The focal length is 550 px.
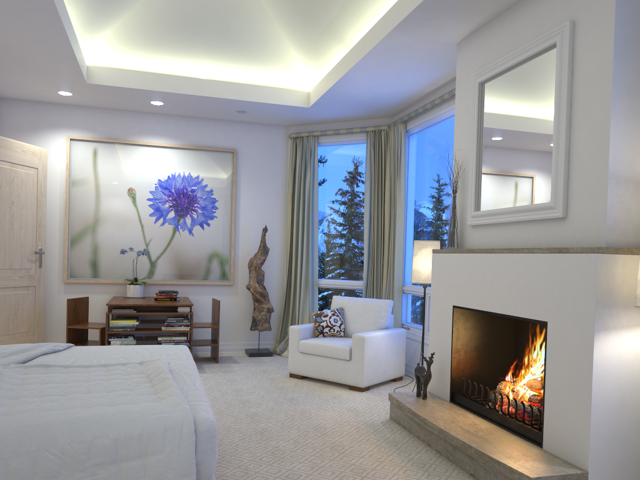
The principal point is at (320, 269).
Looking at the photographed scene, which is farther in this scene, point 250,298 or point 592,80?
point 250,298

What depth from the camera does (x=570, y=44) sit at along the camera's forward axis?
264 cm

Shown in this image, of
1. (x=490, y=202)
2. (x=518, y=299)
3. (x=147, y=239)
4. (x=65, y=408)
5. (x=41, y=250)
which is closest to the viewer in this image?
(x=65, y=408)

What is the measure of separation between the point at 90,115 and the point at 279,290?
264 centimetres

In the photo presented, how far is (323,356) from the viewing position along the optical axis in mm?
4615

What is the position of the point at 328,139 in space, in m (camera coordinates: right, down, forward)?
(0.09, -1.39, 5.91)

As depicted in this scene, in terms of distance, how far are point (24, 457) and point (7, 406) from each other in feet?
0.80

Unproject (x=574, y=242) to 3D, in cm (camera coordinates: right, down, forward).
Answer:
(120, -13, 261)

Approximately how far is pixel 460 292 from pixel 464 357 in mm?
429

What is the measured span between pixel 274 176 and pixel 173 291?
1.73 metres

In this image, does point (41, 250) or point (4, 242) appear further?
point (41, 250)

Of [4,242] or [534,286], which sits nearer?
[534,286]

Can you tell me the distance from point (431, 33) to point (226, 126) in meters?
2.97

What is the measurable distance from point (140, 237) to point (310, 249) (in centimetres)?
178

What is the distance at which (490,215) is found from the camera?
322cm

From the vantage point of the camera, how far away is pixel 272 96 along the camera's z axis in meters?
5.24

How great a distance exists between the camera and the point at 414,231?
5.26m

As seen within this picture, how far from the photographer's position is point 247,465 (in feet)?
9.10

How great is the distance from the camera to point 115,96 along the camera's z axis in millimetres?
5157

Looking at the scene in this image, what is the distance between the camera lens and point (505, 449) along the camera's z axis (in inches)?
103

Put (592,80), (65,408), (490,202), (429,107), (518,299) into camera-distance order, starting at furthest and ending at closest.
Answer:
(429,107), (490,202), (518,299), (592,80), (65,408)

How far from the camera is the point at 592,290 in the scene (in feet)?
7.77

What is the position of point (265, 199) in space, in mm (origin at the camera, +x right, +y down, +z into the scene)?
(-602, -771, 6090)
